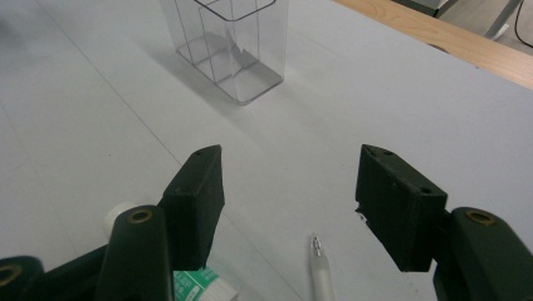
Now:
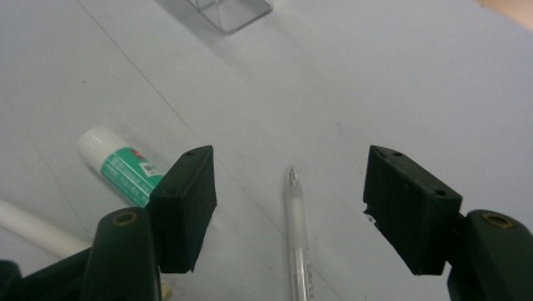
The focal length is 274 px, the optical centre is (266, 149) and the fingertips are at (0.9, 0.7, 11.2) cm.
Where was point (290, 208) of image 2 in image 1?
[316, 280]
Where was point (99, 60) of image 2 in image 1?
[124, 134]
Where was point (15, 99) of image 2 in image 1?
[44, 175]
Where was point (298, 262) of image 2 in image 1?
out of view
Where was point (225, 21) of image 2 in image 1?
[241, 93]
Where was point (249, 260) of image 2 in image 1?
out of view
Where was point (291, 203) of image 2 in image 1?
[317, 275]
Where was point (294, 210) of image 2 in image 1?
[321, 280]
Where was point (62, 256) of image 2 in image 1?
out of view
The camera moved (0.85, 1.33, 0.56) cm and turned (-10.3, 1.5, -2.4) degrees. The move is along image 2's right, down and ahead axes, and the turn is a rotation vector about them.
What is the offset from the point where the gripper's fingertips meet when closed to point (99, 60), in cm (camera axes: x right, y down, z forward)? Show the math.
In image 1: (124, 134)
Lens distortion: small
Without the rotation = (124, 134) rotated by (10.3, -1.5, 2.4) degrees = (112, 77)
Shift in y = 77 - 60 = 17 px
Pixels from centre = 77 - 149 = -72 px
Depth = (focal length * move down - pixels from centre * move ahead) / shift = (274 * 1.33 - (-72) * 0.56) / 17 = (364.42 - (-40.32)) / 17 = 404.74 / 17 = 23.8 cm
Right of the camera = (x - centre x) * depth / focal length = (99 - 266) * 23.8 / 274 = -14.5 cm
Down from the camera = (y - centre y) * depth / focal length = (60 - 149) * 23.8 / 274 = -7.7 cm
Offset = (right, down, depth) - fingertips = (-14.5, -7.7, 23.8) - (0.9, 0.7, 11.2) = (-15.4, -8.4, 12.6) cm
Between the fingers? no
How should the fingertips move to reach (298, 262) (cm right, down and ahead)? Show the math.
In image 1: out of view, so can't triangulate
Estimated depth ~ 15.9 cm
Right of the camera = (x - centre x) * depth / focal length = (298 - 266) * 15.9 / 274 = 1.9 cm
Down from the camera = (y - centre y) * depth / focal length = (262 - 149) * 15.9 / 274 = 6.6 cm
Offset = (right, down, depth) - fingertips = (1.9, 6.6, 15.9) - (0.9, 0.7, 11.2) = (1.0, 5.9, 4.7) cm
Between the fingers? no
